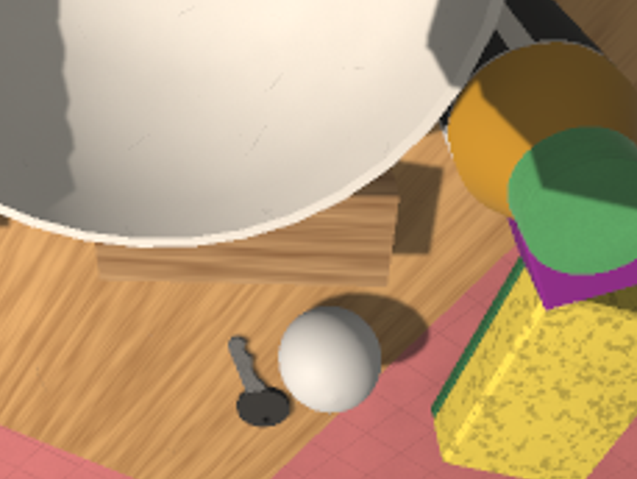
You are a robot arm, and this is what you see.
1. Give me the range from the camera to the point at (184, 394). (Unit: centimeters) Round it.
~34 centimeters
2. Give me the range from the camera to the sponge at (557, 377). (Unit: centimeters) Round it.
~30 centimeters
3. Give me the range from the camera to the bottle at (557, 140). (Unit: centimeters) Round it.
~16 centimeters
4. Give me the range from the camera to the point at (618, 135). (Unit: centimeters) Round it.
~16 centimeters
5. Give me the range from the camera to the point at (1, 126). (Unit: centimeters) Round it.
~20 centimeters
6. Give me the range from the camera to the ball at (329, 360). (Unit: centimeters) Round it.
~28 centimeters
